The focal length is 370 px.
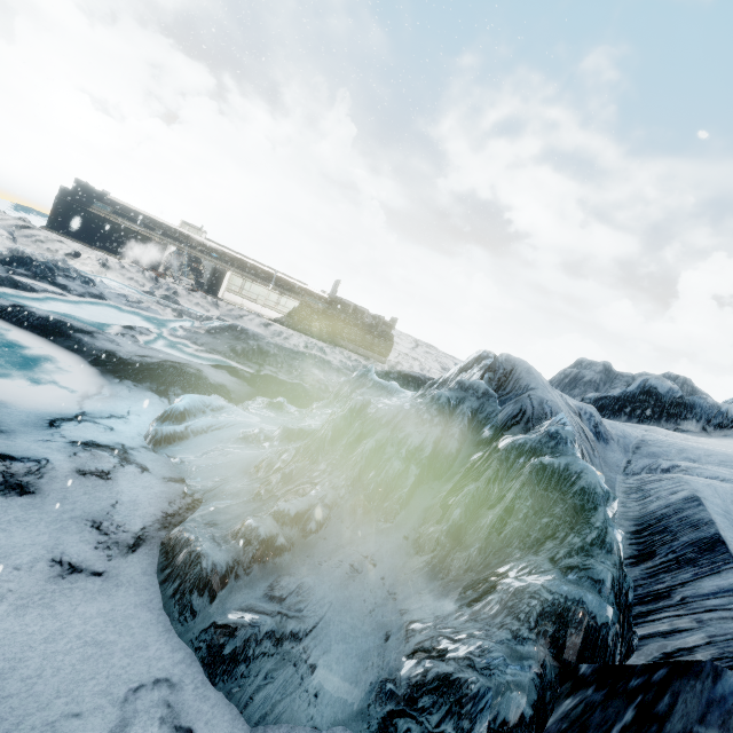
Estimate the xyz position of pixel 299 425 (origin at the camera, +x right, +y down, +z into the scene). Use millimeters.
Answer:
(-1731, 1524, 9469)

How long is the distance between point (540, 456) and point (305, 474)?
12.8ft

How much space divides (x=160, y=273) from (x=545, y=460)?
3569 cm

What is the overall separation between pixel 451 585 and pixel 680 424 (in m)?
15.6

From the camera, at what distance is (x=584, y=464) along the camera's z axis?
489 cm

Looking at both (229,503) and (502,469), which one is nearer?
(502,469)

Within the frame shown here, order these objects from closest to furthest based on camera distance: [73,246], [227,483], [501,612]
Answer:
[501,612] → [227,483] → [73,246]

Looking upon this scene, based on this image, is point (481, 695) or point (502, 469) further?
point (502, 469)

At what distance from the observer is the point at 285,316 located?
1451 inches

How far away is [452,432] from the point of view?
6629 mm

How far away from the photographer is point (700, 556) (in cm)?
495

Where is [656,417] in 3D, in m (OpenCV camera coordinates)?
(12.15, 2.13, 15.34)

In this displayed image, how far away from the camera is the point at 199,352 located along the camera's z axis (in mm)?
18031

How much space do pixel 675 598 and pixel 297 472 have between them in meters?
5.63

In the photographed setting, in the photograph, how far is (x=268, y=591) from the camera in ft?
15.7

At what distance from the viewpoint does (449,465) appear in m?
6.28

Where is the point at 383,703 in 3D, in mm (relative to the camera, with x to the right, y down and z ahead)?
(171, 3464, 3764)

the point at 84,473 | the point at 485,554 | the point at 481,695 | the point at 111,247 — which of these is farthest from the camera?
the point at 111,247

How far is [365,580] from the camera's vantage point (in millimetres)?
4902

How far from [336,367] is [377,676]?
2103cm

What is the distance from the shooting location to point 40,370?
33.2 feet

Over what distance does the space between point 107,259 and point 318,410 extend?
27.8m

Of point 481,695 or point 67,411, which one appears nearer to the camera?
point 481,695
